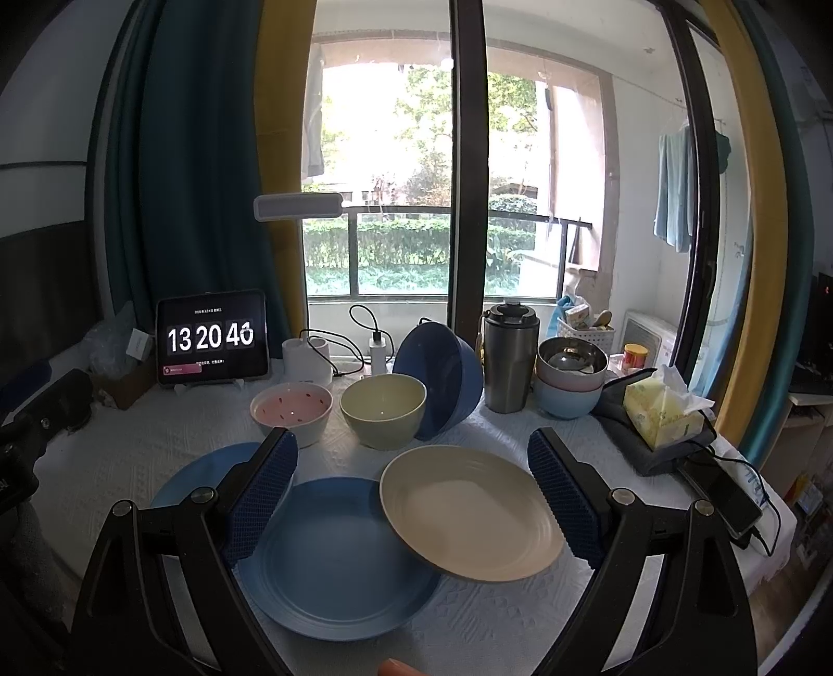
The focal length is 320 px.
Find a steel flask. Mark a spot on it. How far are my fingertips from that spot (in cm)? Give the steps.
Where the fingertips would meet: at (414, 427), depth: about 12.9 cm
Steel flask: at (508, 359), depth: about 46.4 cm
Forward = object depth - fingertip depth = 46.4 - 12.9 = 33.5 cm
Right of the fingertips: about 14.3 cm
Down from the fingertips: about -0.7 cm
Straight-line distance = sqrt(forward^2 + right^2 + down^2) = sqrt(33.5^2 + 14.3^2 + (-0.7)^2) = 36.4 cm
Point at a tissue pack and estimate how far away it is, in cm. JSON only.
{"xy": [664, 406], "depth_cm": 33.7}
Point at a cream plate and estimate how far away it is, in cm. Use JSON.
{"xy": [469, 515], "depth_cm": 30.6}
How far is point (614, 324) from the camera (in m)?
2.138
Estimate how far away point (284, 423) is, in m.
0.450
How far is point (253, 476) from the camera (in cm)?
8.1
